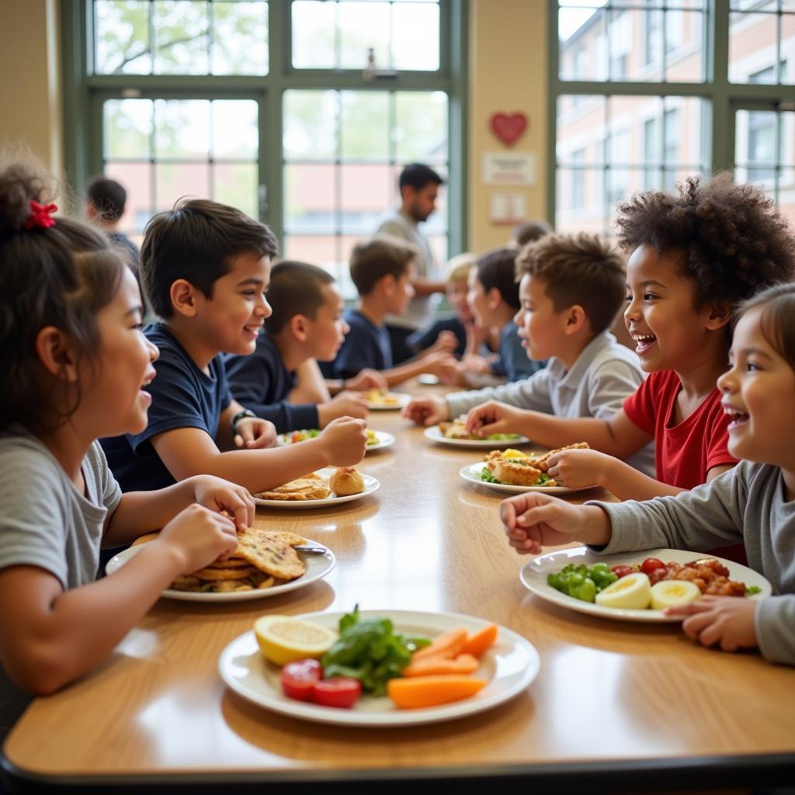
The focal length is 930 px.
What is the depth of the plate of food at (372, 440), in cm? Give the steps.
Endpoints: (281, 434), (394, 442)
Physical size ≈ 29.1 cm
Apparent size = sqrt((394 - 281)^2 + (442 - 434)^2) = 113 px
Distance = focal length * physical size / apparent size = 930 * 29.1 / 113 = 239.5 cm
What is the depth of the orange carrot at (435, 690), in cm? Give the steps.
Endpoints: (387, 692), (485, 685)
Physical size ≈ 9.2 cm
Apparent size = sqrt((485 - 387)^2 + (692 - 685)^2) = 98 px
Distance = focal length * physical size / apparent size = 930 * 9.2 / 98 = 87.3 cm
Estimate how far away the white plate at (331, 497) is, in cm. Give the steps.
Endpoints: (254, 499), (379, 482)
Physical size ≈ 23.1 cm
Apparent size = sqrt((379 - 254)^2 + (499 - 482)^2) = 126 px
Distance = focal length * physical size / apparent size = 930 * 23.1 / 126 = 170.5 cm
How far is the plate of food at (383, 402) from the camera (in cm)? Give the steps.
Endpoints: (363, 397), (410, 399)
Physical size ≈ 16.8 cm
Apparent size = sqrt((410 - 363)^2 + (399 - 397)^2) = 47 px
Distance = focal length * physical size / apparent size = 930 * 16.8 / 47 = 332.4 cm
